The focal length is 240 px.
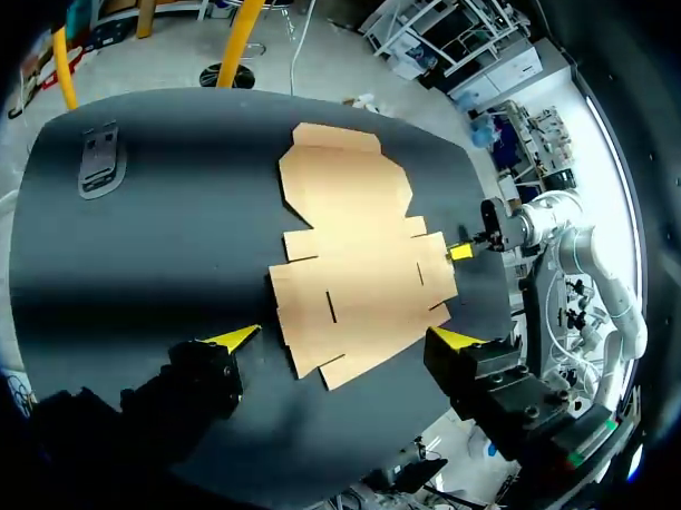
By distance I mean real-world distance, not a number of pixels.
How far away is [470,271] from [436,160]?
301 mm

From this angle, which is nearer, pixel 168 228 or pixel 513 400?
pixel 513 400

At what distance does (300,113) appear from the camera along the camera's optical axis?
348 millimetres

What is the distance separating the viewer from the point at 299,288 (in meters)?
0.289

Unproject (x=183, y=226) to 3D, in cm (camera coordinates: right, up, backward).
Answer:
(-18.2, 3.1, -22.8)

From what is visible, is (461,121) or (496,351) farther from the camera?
(461,121)

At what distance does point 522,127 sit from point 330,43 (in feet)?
11.555

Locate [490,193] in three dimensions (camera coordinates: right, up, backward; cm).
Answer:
(214.6, 86.5, -278.4)

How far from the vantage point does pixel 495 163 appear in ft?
11.171

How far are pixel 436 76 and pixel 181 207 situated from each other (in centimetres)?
356.4

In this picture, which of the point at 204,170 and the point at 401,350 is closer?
the point at 204,170

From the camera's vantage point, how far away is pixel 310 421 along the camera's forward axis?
0.836 ft

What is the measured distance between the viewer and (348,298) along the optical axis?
32.3 cm

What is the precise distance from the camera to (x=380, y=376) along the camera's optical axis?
0.326 m

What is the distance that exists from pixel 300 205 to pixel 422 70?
10.246 ft

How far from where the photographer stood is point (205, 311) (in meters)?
0.225

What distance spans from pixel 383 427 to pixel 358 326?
19.1 centimetres

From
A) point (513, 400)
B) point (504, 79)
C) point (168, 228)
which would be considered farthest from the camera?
point (504, 79)

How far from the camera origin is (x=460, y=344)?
0.265 ft

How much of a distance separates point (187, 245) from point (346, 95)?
185.4 centimetres

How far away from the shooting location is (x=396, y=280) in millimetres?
379

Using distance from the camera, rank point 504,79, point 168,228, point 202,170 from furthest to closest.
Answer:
point 504,79, point 202,170, point 168,228

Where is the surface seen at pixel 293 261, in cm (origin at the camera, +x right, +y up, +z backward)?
(-5.9, -0.8, -29.2)
